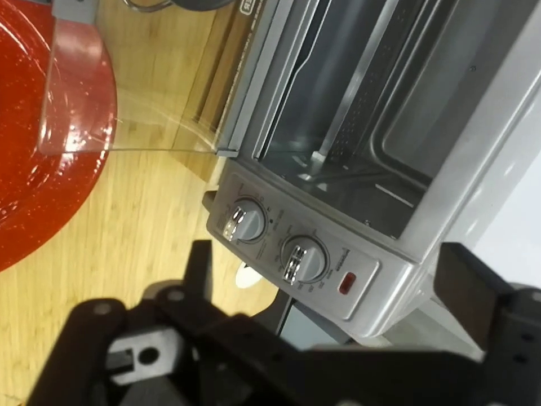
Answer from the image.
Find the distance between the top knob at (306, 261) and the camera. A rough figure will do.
33 centimeters
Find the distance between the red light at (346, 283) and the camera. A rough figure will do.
33 centimeters
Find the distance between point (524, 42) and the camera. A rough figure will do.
26 centimeters
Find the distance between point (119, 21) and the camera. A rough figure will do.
31 centimeters
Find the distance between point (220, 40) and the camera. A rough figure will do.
36 centimeters
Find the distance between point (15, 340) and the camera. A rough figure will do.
40 centimeters
